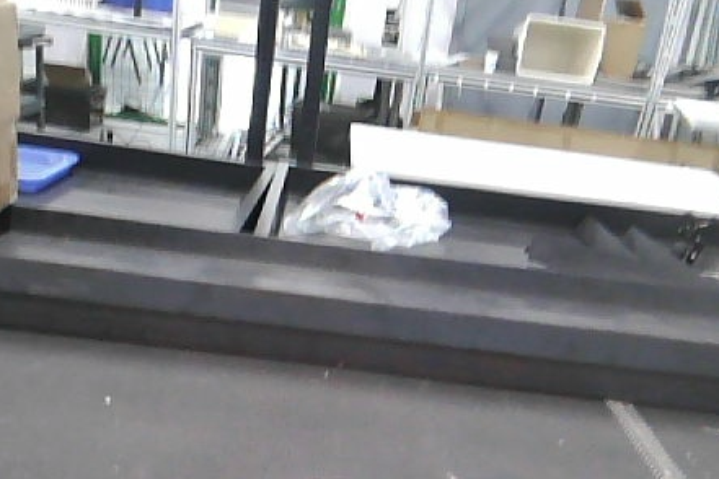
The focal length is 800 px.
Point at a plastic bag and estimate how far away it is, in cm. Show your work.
Position in the image: (354, 204)
Endpoints: (305, 199), (448, 222)
Size in pixels = √((448 - 305)² + (222 - 199)²) = 145 px
True size ≈ 27.2 cm
Depth = focal length · true size / size in pixels = 800 · 27.2 / 145 = 150.1 cm
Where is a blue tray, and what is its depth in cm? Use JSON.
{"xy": [43, 163], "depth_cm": 161.3}
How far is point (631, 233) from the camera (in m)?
1.67
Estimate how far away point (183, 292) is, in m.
0.77
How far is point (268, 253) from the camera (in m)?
1.03
